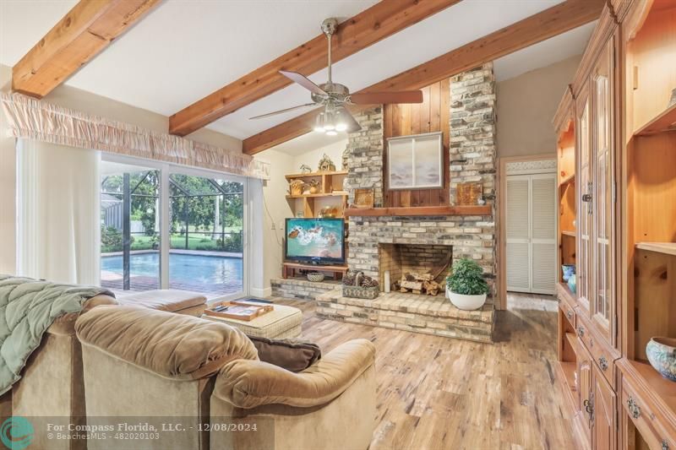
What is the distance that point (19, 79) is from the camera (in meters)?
2.58

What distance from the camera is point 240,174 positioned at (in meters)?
4.88

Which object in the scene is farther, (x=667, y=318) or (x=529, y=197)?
(x=529, y=197)

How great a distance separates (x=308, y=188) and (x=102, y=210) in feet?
10.1

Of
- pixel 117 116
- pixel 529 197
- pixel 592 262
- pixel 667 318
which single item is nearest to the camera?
pixel 667 318

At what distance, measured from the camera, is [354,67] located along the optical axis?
11.8 ft

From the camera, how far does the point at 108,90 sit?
319 cm

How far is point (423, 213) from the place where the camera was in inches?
160

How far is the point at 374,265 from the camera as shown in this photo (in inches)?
177

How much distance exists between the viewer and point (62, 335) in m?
1.29

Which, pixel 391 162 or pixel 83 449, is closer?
pixel 83 449

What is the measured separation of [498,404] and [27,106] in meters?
4.29

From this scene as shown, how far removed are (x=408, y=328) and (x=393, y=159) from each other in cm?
219

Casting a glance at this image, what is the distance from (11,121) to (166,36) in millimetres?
1396

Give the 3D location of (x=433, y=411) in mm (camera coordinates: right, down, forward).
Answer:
(633, 1244, 2152)

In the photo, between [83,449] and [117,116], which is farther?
[117,116]

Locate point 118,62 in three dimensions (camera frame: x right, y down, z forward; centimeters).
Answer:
(-193, -143, 284)

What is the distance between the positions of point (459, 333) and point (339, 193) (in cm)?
278

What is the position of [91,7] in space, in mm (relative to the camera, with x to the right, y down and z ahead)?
(-1574, -1393, 2064)

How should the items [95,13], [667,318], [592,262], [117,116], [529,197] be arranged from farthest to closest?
[529,197], [117,116], [95,13], [592,262], [667,318]

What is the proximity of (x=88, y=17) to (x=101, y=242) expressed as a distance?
224 cm

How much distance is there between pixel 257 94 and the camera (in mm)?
3391

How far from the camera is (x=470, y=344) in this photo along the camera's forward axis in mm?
3381
